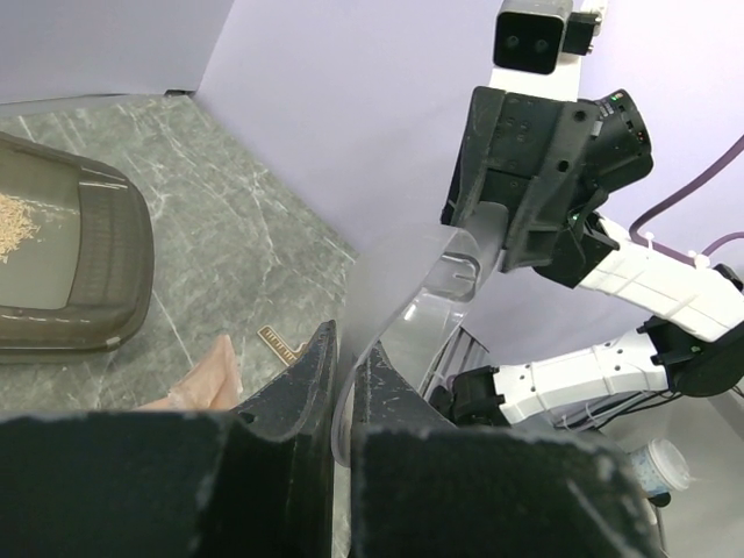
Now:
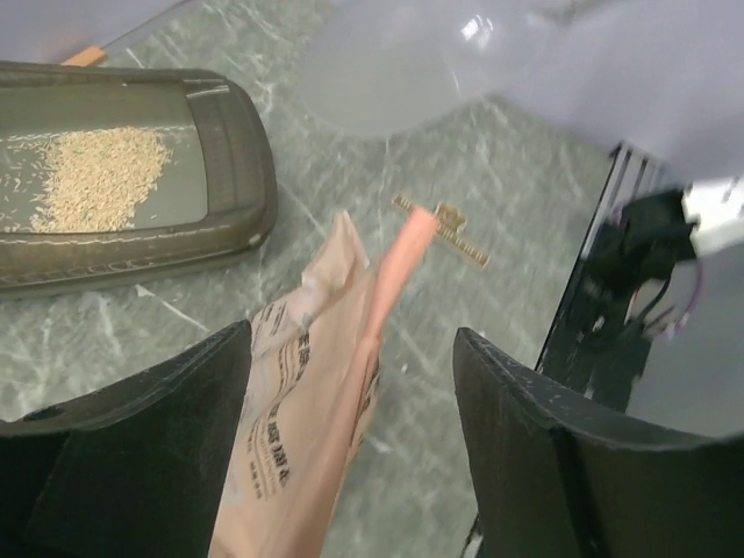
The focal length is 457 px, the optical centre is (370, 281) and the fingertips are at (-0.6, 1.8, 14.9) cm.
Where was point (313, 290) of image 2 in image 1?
[179, 406]
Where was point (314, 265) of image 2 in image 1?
[184, 381]
